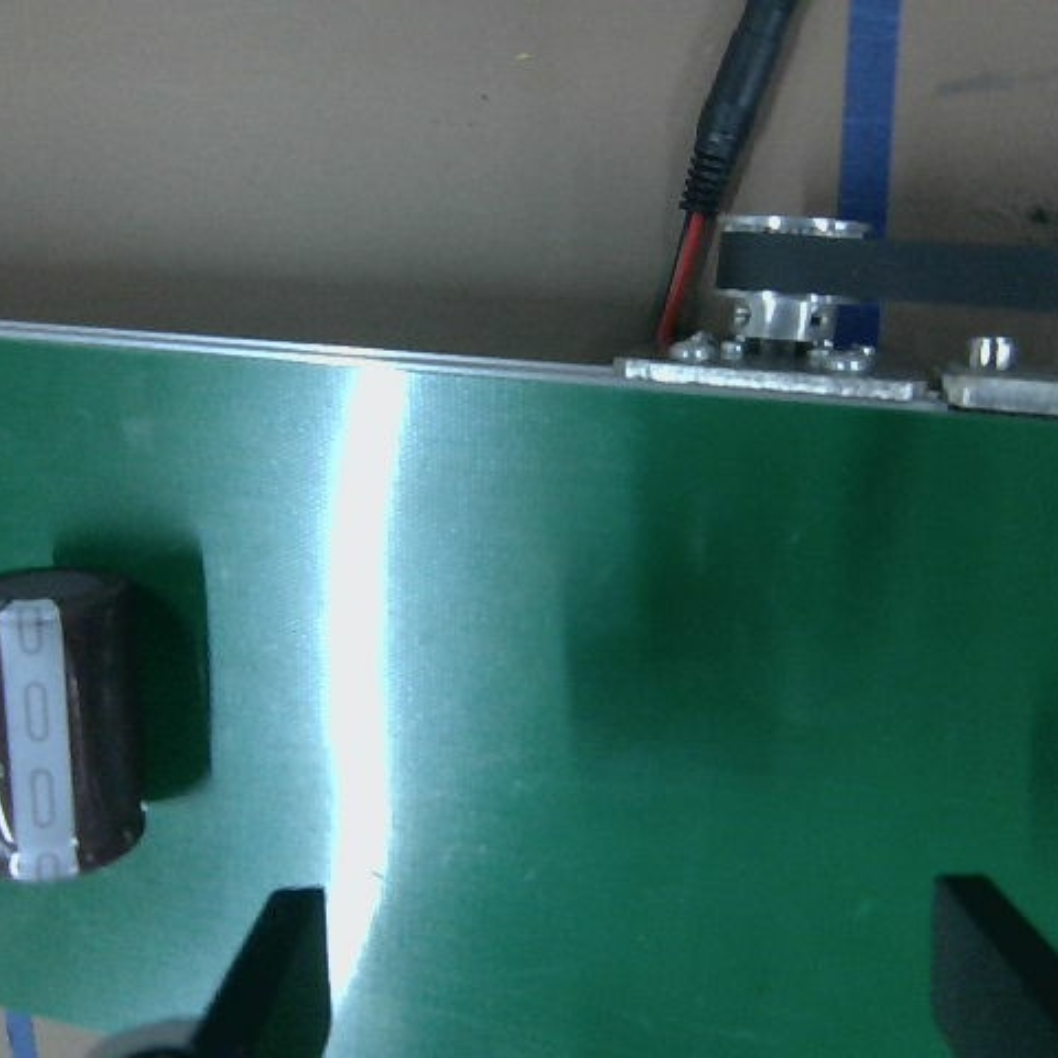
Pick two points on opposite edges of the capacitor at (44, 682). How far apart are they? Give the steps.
Real span ~ 5.9 cm
Edges: (36, 569), (59, 879)
Span in the image = sqrt((59 - 36)**2 + (879 - 569)**2) = 311 px
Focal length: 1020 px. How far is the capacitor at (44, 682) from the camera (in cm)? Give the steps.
Depth = focal length * real span / span in the image = 1020 * 5.9 / 311 = 19.4 cm
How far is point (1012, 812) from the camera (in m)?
0.166
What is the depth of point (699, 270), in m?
0.222
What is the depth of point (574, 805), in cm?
18.5
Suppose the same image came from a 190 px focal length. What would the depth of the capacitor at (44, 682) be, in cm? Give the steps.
Depth = focal length * real span / span in the image = 190 * 5.9 / 311 = 3.6 cm
